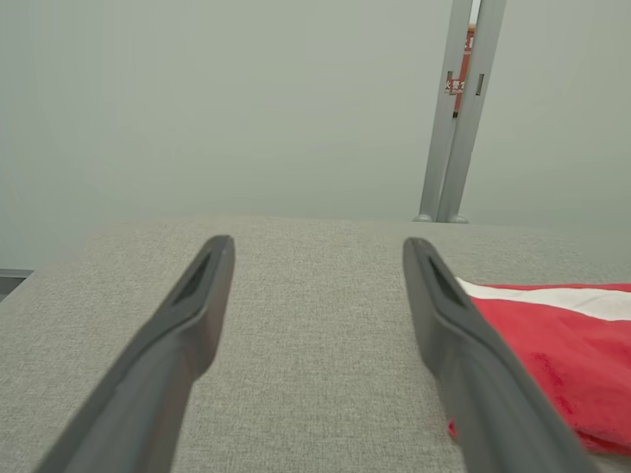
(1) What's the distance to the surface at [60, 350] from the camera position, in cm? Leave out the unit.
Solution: 29.9
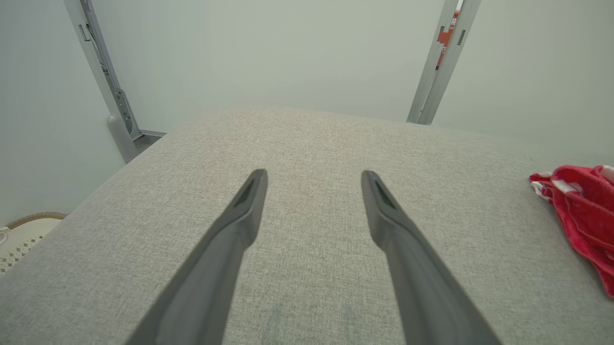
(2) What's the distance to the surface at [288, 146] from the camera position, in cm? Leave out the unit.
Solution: 31.6
